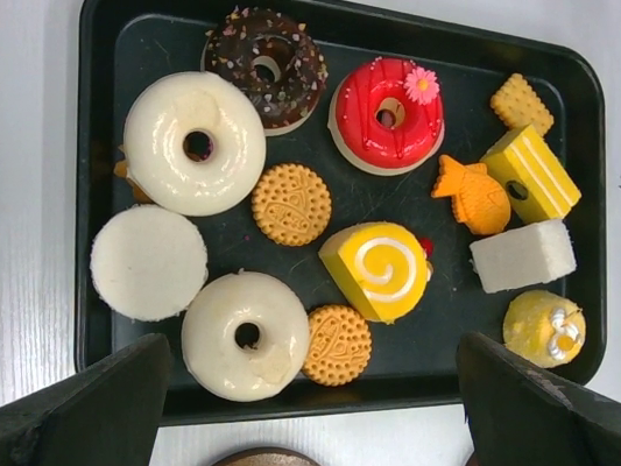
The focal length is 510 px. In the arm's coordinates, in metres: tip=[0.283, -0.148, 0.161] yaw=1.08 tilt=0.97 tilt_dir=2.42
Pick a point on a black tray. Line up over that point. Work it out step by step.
Black tray: pixel (141, 34)
Spot straight below the gripper: (241, 327)
Gap right in the picture ≈ -0.053 m
Gap up in the picture ≈ 0.162 m
Picture right, in the arm's axes = (cos(yaw), sin(yaw)) = (cos(1.08), sin(1.08)) = (0.471, 0.882)
Picture up, in the arm's axes = (-sin(yaw), cos(yaw)) = (-0.882, 0.471)
Move = gap right × picture right + gap up × picture up = -0.053 × (0.471, 0.882) + 0.162 × (-0.882, 0.471) = (-0.168, 0.030) m
Target = tip + move = (0.283, -0.148) + (-0.168, 0.030) = (0.115, -0.118) m
Distance to move = √((-0.168)² + 0.030²) = 0.171 m
Lined up to begin with (within 0.02 m)? 0.171 ≥ 0.02, so no
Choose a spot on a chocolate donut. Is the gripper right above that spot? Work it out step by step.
Chocolate donut: pixel (258, 40)
Spot straight below the gripper: (241, 327)
Gap right in the picture ≈ 0.008 m
Gap up in the picture ≈ 0.155 m
Picture right, in the arm's axes = (cos(yaw), sin(yaw)) = (cos(1.08), sin(1.08)) = (0.471, 0.882)
Picture up, in the arm's axes = (-sin(yaw), cos(yaw)) = (-0.882, 0.471)
Move = gap right × picture right + gap up × picture up = 0.008 × (0.471, 0.882) + 0.155 × (-0.882, 0.471) = (-0.133, 0.080) m
Target = tip + move = (0.283, -0.148) + (-0.133, 0.080) = (0.150, -0.068) m
Distance to move = √((-0.133)² + 0.080²) = 0.155 m
Lined up (within 0.02 m)? 0.155 ≥ 0.02, so no
